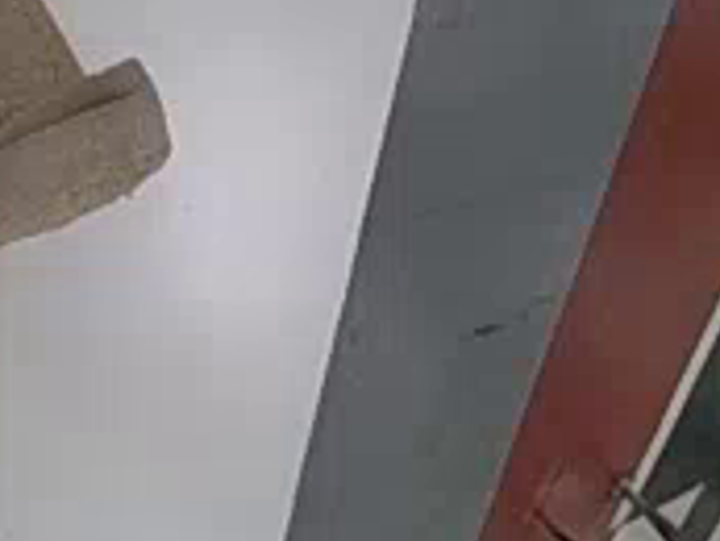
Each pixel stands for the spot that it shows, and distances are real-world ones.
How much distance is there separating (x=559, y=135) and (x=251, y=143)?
1.77 metres

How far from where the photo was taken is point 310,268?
1.863ft

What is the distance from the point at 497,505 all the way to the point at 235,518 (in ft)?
8.26

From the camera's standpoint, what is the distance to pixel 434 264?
2120 millimetres

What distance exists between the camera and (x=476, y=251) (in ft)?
7.21

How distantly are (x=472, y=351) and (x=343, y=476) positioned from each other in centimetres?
46.2

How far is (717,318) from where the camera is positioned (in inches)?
131.65

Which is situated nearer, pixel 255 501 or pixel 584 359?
pixel 255 501

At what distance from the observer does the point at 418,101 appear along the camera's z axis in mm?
1797

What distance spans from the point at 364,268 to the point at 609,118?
0.73m

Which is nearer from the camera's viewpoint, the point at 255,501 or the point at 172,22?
the point at 172,22

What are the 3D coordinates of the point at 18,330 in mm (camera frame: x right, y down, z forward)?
(-178, 32, 451)

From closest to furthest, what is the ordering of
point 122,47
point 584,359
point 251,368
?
point 122,47
point 251,368
point 584,359

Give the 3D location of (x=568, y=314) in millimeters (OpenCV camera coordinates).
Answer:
(553, 120, 2662)

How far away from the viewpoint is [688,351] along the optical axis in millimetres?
3346

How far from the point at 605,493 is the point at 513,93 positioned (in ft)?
6.92

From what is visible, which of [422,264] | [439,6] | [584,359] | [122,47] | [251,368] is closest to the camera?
[122,47]

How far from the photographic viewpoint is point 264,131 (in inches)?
19.16

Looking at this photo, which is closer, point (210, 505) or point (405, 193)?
point (210, 505)

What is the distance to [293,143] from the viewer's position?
19.90 inches

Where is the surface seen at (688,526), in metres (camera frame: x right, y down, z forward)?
(1.449, 1.162, 4.493)

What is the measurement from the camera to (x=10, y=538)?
20.76 inches

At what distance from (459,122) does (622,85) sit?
0.51 m
